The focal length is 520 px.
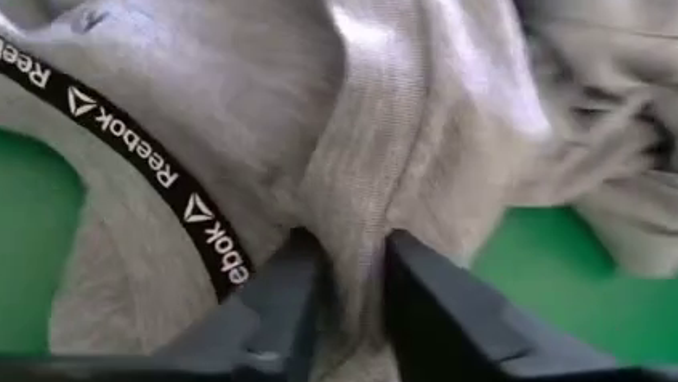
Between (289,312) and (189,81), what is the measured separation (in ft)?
0.203

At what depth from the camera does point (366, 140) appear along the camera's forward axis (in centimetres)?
9.8

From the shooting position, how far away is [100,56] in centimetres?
10.6

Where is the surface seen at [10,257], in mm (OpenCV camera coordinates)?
(-85, 17, 127)

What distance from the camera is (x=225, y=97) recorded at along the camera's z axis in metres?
0.110

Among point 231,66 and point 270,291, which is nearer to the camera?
point 270,291

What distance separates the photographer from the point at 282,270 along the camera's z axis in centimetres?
8.3

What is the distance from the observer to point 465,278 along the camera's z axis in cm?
8.1

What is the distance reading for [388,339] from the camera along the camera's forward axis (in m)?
0.100

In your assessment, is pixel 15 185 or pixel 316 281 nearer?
pixel 316 281

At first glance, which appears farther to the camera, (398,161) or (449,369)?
(398,161)

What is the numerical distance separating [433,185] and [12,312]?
0.108 m

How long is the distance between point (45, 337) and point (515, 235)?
0.170 meters

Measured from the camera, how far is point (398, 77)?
0.328 ft

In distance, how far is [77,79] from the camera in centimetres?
10.8

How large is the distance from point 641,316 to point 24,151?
249mm

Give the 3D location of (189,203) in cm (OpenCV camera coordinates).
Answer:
(-3.2, 0.3, 10.9)
